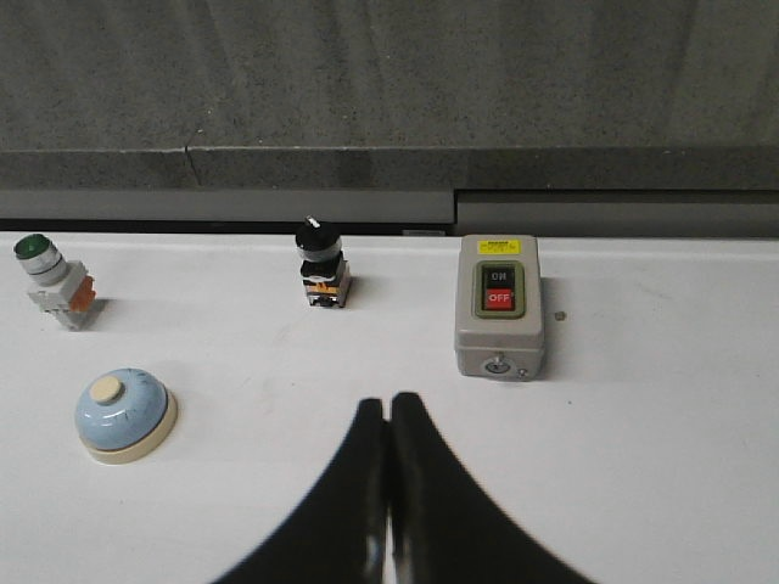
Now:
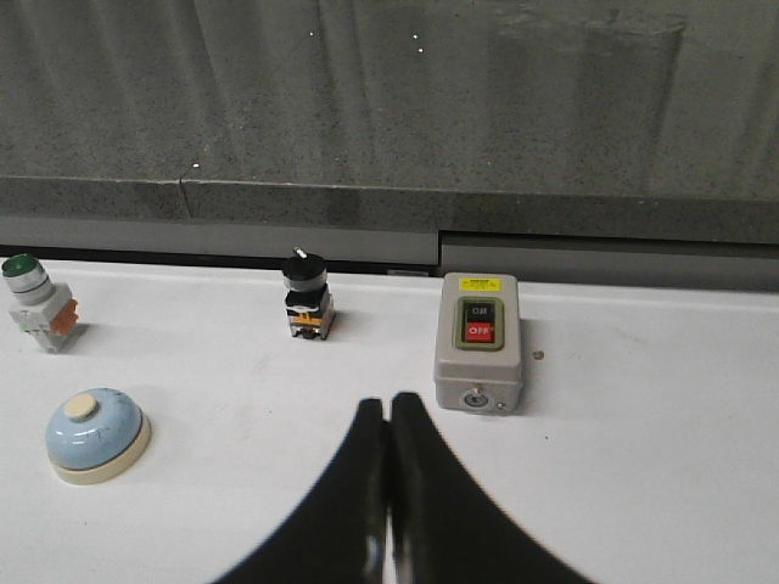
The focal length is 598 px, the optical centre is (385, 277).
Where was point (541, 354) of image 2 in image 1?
[562, 315]
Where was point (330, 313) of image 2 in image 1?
[346, 279]
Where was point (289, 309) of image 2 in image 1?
[305, 279]
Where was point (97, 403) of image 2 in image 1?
[122, 385]
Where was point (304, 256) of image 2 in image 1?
[317, 225]
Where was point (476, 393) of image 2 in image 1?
[497, 361]
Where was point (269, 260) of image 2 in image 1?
[282, 225]
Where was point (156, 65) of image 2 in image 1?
[151, 17]
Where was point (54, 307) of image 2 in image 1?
[71, 286]
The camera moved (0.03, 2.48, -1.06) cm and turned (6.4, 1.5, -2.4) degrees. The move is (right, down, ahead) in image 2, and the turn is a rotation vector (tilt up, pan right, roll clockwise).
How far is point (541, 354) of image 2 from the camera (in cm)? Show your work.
Match in image 1: (562, 315)
Lens distortion: small
With the camera's turn undone = (562, 315) rotated by (-6.4, -1.5, 2.4) degrees = (544, 389)
Shift in y = 389 - 354 = 35 px
Pixels from centre = 389 - 277 = 112 px
Depth = (focal length * move down - pixels from centre * move ahead) / shift = (598 * 2.48 - 112 * (-1.06)) / 35 = (1483.04 - (-118.72)) / 35 = 1601.76 / 35 = 45.8 cm
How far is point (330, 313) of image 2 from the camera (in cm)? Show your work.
Match in image 1: (346, 279)
Lens distortion: small
With the camera's turn undone = (346, 279) rotated by (-6.4, -1.5, 2.4) degrees = (328, 344)
Shift in y = 344 - 313 = 31 px
Pixels from centre = 344 - 277 = 67 px
Depth = (focal length * move down - pixels from centre * move ahead) / shift = (598 * 2.48 - 67 * (-1.06)) / 31 = (1483.04 - (-71.02)) / 31 = 1554.06 / 31 = 50.1 cm
